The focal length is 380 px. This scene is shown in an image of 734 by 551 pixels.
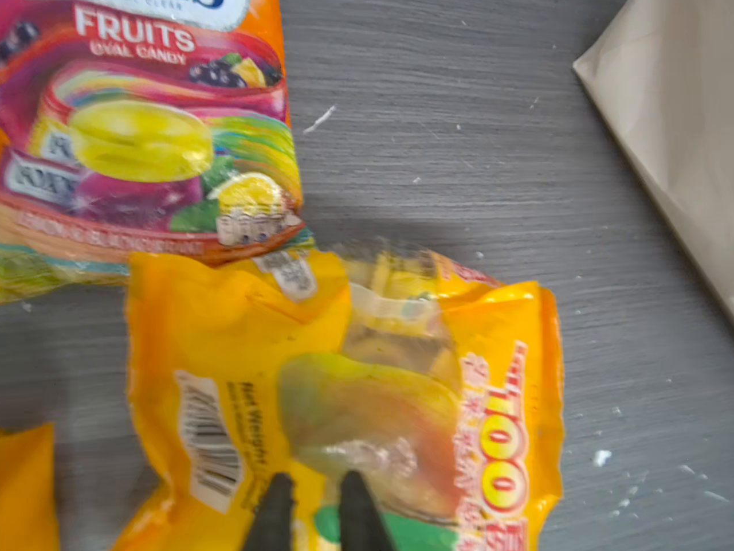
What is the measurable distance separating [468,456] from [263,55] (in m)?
0.177

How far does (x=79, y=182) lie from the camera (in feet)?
0.431

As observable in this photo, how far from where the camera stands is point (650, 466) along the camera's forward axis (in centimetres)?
25.8

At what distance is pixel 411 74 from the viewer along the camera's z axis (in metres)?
0.227

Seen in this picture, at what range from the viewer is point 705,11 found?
0.724ft

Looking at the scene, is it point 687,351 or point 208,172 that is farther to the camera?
point 687,351

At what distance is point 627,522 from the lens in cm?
24.8

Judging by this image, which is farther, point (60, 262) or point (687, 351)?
point (687, 351)

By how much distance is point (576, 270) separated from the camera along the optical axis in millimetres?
255

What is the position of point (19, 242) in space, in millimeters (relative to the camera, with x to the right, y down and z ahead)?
(-131, -12, 127)

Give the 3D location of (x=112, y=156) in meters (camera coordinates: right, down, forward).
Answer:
(-0.099, -0.044, 0.136)

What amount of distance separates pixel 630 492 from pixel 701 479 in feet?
0.189

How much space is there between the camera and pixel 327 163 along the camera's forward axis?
20.2 cm

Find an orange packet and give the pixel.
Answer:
(404,395)

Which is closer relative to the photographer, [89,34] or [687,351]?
[89,34]

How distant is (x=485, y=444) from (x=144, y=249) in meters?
0.144

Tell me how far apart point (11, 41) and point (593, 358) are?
0.323m

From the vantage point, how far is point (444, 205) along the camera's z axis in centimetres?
22.6
